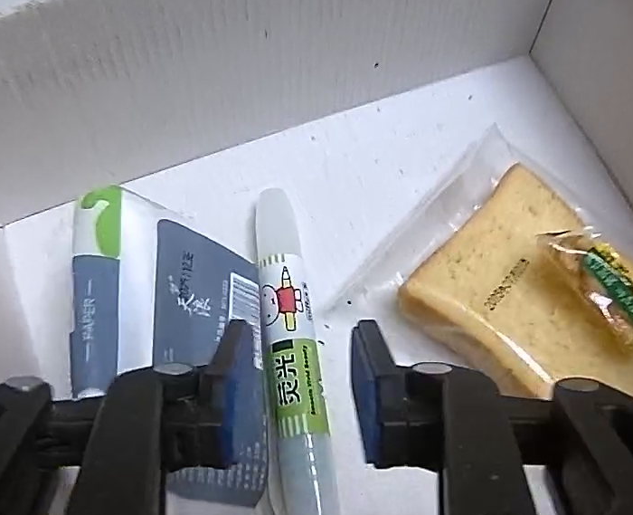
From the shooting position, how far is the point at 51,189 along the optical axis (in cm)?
26.9

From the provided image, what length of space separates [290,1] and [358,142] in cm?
8.4

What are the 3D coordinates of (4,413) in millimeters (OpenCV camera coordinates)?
(-43, 23, 87)

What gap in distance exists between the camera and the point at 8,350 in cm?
22.1

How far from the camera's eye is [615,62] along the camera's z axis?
0.883 ft

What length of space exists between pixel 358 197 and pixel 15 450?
228mm

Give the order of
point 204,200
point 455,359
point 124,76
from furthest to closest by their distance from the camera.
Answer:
point 204,200, point 455,359, point 124,76

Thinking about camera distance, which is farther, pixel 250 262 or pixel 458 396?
pixel 250 262

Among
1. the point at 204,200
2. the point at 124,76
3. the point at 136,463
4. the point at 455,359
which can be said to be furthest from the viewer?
the point at 204,200

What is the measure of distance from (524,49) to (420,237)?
0.13m

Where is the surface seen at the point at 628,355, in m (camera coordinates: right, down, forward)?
(0.119, 0.040, 0.240)

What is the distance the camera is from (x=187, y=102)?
26.1 cm

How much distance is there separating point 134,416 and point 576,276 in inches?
7.57

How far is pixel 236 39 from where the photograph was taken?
0.800 feet

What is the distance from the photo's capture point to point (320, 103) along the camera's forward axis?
297 mm

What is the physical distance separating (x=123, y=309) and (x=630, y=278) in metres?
0.18

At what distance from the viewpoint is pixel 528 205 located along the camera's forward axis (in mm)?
267

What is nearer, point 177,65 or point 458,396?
point 458,396

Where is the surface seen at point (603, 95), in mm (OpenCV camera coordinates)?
(133, -72, 287)

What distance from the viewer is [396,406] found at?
107 mm

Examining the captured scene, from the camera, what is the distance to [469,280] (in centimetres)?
24.8

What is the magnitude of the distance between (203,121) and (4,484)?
22.2cm
